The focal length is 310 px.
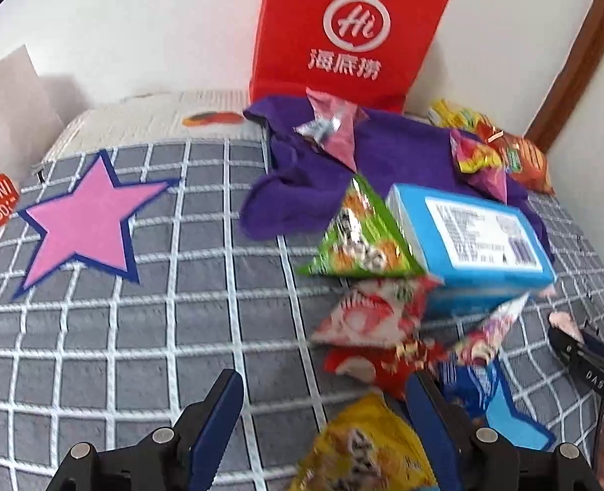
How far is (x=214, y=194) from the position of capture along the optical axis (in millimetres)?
268

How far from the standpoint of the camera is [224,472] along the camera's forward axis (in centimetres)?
12.5

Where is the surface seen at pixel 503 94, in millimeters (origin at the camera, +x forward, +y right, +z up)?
(526, 444, 374)

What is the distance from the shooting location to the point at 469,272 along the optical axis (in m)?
0.184

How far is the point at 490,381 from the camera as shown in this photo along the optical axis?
0.160 meters

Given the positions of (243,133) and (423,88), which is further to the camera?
(423,88)

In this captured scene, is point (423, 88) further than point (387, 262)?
Yes

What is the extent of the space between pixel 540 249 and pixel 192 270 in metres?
0.304

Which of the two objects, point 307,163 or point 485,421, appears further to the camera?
point 307,163

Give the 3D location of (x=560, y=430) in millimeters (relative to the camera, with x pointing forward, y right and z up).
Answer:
(156, 228, -151)

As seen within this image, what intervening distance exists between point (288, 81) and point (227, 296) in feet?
1.019

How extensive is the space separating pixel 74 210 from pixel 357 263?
0.859 feet

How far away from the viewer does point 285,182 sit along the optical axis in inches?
9.26

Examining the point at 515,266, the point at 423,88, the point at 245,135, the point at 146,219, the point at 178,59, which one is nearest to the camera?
the point at 515,266

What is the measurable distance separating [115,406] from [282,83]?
399mm

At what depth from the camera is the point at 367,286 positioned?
193 mm

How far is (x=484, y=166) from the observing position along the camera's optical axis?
0.326 metres

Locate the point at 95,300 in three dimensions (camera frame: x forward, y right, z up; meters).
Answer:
(0.180, -0.149, -0.032)

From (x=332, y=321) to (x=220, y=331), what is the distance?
72mm

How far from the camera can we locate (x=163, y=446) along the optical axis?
0.061 metres

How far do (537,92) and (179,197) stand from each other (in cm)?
80.6

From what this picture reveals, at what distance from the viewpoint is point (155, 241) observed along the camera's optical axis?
0.224 metres

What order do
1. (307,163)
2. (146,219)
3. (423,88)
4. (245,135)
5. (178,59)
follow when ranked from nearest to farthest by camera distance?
(146,219), (307,163), (245,135), (178,59), (423,88)
